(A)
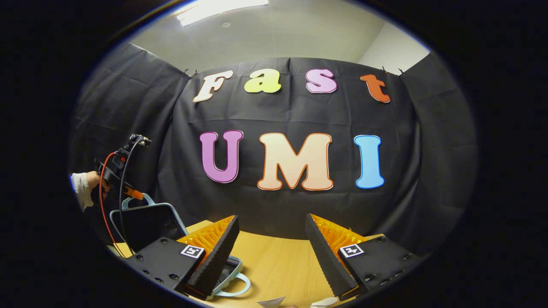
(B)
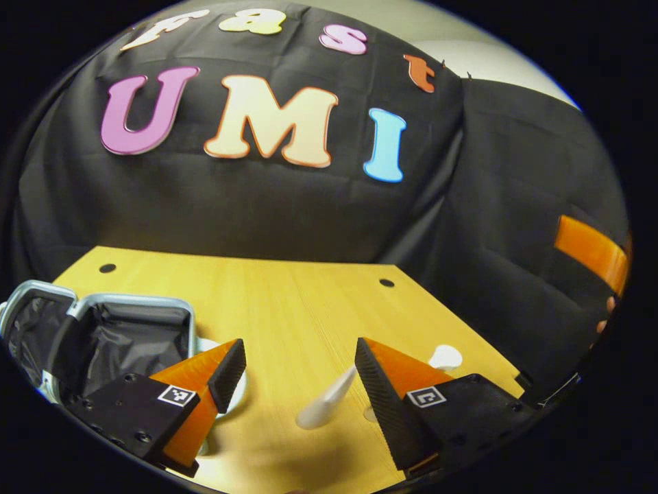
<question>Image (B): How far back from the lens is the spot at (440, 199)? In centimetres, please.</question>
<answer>roughly 79.6 cm</answer>
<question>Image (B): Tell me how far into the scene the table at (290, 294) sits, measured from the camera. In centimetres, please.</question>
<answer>roughly 49.7 cm</answer>
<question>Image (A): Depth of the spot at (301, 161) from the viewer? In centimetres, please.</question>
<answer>roughly 63.5 cm</answer>
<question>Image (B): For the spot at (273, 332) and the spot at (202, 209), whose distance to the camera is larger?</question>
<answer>the spot at (202, 209)</answer>
